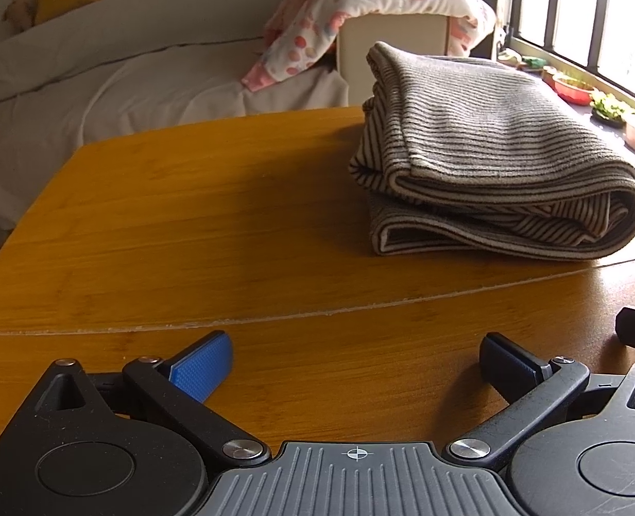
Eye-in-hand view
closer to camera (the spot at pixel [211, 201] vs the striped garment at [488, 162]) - the striped garment at [488, 162]
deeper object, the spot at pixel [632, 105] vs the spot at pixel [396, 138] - the spot at pixel [632, 105]
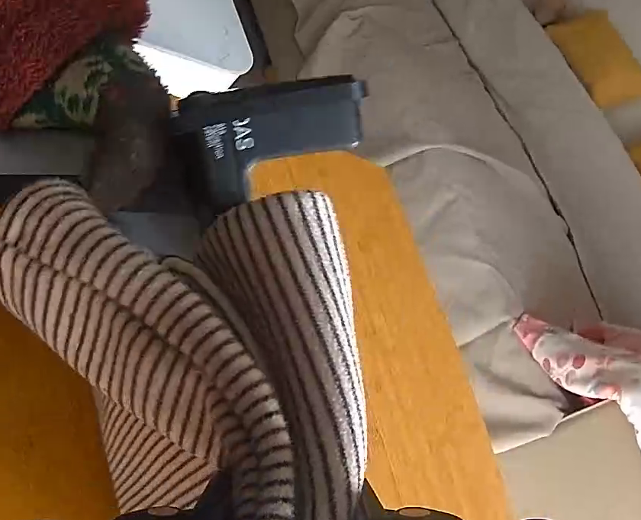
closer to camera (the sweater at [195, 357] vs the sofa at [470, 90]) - the sweater
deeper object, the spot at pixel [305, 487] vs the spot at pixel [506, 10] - the spot at pixel [506, 10]
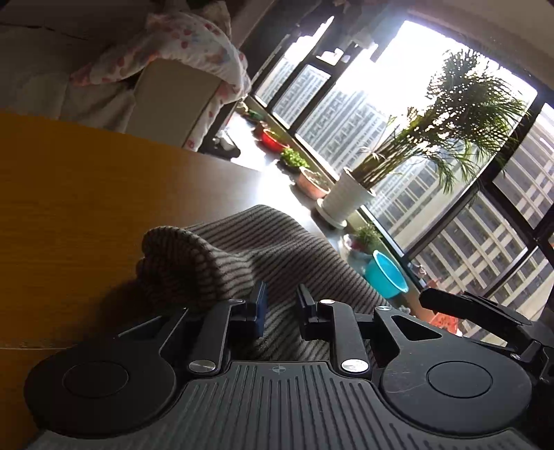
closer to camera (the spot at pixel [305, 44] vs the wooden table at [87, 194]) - the wooden table at [87, 194]
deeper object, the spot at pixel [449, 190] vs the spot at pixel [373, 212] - the spot at pixel [373, 212]
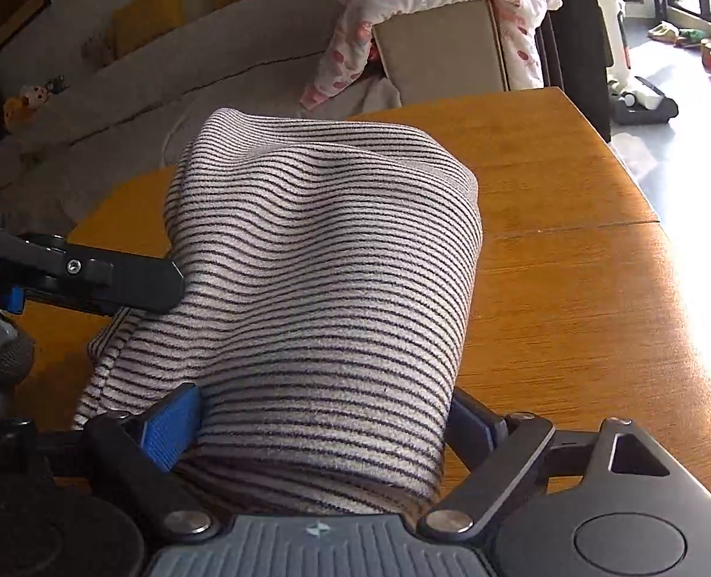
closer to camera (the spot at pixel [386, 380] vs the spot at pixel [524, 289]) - the spot at pixel [386, 380]
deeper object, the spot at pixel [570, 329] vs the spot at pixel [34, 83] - the spot at pixel [34, 83]
